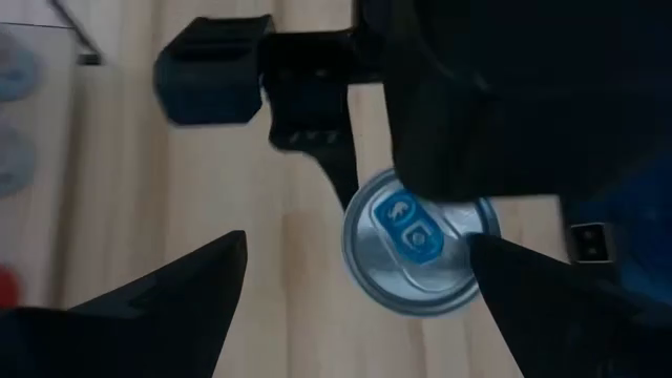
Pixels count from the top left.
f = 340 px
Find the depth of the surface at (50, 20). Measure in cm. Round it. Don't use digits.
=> thirty-five centimetres
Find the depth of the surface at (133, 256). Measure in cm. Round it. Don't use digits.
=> thirty-one centimetres
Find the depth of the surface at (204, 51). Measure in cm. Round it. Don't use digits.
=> ten centimetres
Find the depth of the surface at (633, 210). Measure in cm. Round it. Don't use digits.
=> sixty-eight centimetres
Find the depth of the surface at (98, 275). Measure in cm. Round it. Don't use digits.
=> thirty-one centimetres
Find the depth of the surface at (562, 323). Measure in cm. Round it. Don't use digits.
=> seven centimetres
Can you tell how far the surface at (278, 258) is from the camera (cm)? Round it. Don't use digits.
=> thirty-four centimetres
